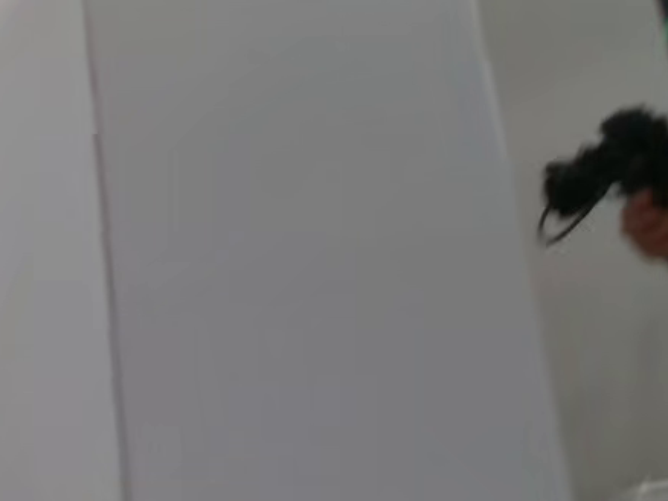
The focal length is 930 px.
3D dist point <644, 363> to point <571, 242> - 27.2 centimetres
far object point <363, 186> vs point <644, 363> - point <644, 363>
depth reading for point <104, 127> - 91.6 centimetres
